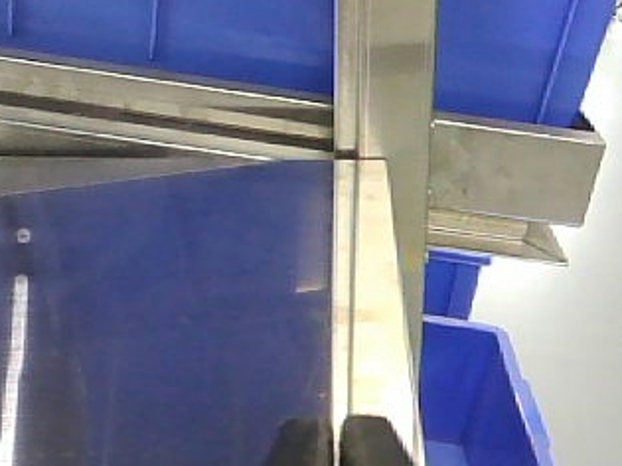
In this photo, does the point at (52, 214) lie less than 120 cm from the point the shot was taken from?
yes
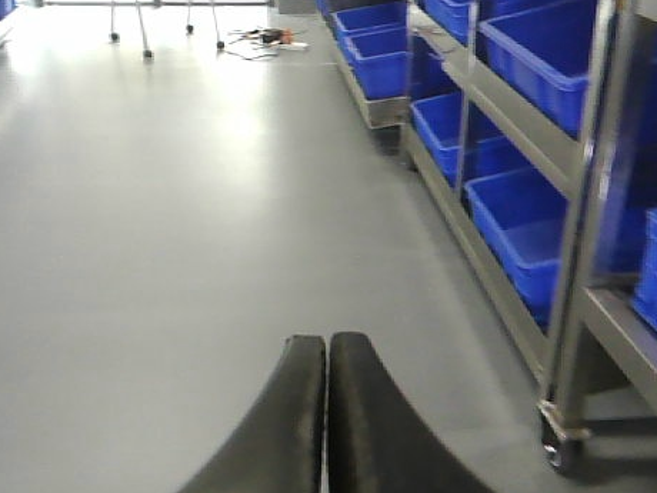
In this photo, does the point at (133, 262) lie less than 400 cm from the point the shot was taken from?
yes
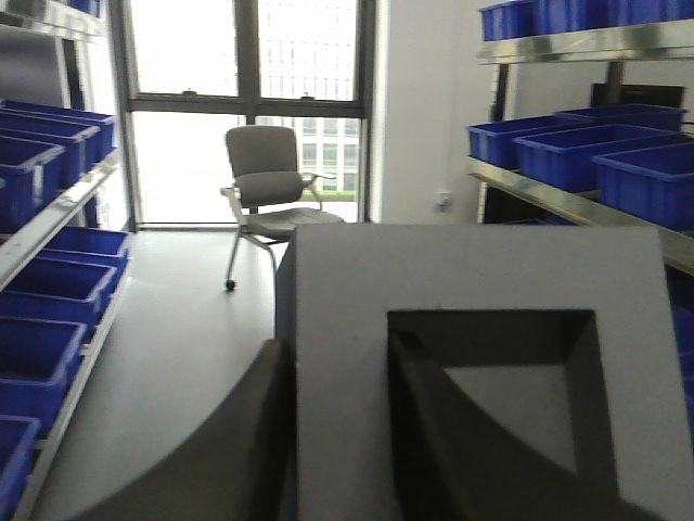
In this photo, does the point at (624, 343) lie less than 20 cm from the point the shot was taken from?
yes
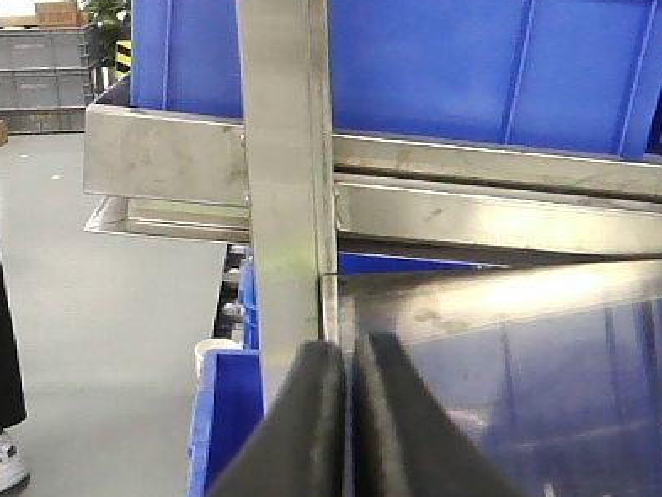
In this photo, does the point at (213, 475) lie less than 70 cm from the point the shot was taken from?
no
